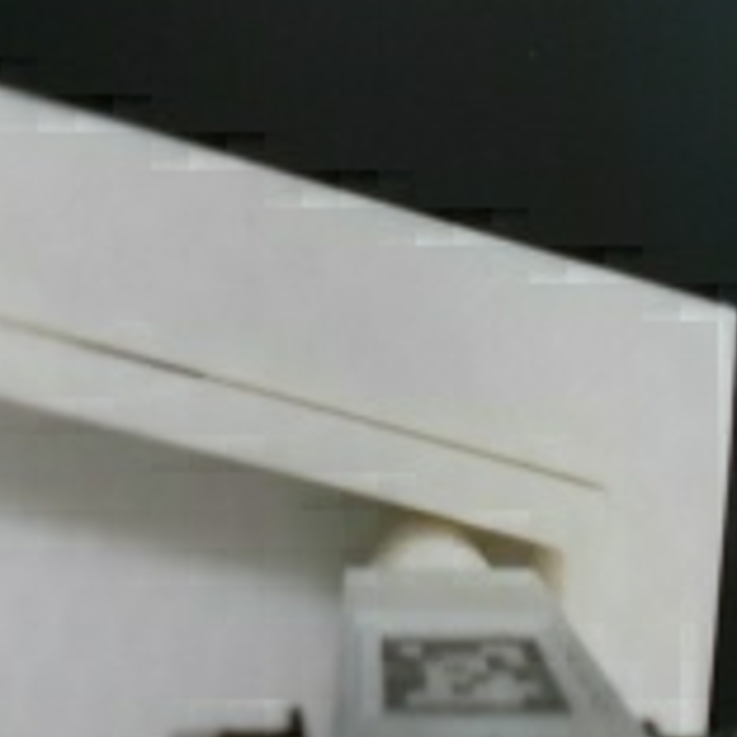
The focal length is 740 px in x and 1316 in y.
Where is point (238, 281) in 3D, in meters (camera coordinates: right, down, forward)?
(-0.020, -0.008, 0.119)

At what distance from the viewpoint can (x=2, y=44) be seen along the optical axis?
14.8 centimetres

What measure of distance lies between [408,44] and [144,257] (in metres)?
0.058

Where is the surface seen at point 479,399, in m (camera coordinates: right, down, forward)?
(0.018, 0.003, 0.120)

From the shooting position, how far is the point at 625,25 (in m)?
0.148

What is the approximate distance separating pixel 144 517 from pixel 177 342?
33mm

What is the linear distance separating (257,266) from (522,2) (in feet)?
0.212

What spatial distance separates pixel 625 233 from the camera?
14.8cm

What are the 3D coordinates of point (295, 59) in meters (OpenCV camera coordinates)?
(-0.014, -0.034, 0.148)

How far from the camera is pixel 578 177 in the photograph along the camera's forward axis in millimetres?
148

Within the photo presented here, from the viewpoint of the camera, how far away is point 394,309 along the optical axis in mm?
119

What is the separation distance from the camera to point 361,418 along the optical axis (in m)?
0.119

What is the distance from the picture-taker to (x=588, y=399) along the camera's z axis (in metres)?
0.120

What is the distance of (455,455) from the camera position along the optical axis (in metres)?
0.120

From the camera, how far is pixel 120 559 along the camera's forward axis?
145 millimetres

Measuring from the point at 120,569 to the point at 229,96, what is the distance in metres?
0.055

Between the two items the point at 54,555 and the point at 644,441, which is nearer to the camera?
the point at 644,441

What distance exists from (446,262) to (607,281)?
0.087ft

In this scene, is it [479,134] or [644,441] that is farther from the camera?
[479,134]

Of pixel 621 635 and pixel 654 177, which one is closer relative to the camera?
pixel 621 635

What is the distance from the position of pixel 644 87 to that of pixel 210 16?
3.41 inches
